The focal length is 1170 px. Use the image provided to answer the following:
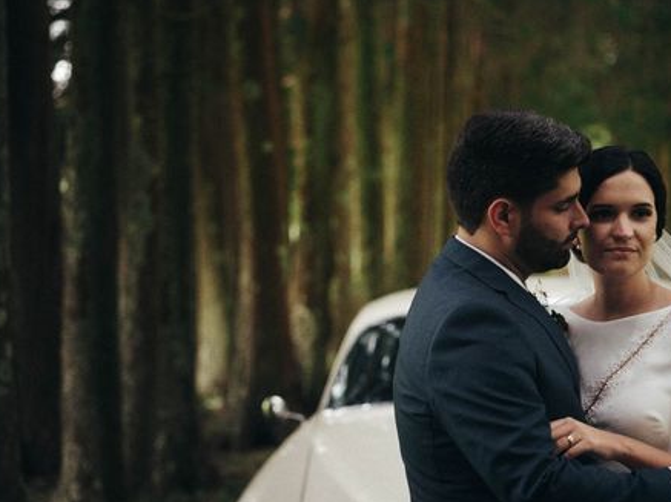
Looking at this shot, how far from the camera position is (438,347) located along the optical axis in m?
2.51

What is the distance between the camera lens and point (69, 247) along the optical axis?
8.46 metres

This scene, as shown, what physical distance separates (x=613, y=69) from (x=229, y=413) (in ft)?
51.4

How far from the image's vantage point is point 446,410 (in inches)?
97.0

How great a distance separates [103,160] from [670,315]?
601 cm

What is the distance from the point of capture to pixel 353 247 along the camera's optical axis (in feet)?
78.2

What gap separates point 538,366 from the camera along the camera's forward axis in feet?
8.33

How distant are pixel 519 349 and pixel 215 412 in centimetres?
1611

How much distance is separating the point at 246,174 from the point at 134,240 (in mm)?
4630

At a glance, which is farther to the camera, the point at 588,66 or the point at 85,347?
the point at 588,66

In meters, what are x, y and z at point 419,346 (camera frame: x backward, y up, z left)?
(-2.60, -0.21, -0.19)

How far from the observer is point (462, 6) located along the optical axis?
82.5ft

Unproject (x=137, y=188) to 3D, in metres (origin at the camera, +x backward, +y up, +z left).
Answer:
(-9.96, 0.53, 1.68)

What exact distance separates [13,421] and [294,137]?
16129 millimetres

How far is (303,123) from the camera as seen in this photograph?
1999cm

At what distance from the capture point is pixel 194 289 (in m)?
10.7

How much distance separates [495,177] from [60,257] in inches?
422

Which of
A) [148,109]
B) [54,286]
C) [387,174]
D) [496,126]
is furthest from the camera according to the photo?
[387,174]

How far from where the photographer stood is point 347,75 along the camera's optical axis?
20.7 m

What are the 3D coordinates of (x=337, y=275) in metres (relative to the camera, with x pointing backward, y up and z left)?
(-17.55, -0.37, -0.02)

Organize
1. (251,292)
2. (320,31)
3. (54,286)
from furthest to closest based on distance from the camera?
(320,31)
(251,292)
(54,286)

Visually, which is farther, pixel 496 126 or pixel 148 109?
pixel 148 109

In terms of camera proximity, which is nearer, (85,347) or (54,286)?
(85,347)
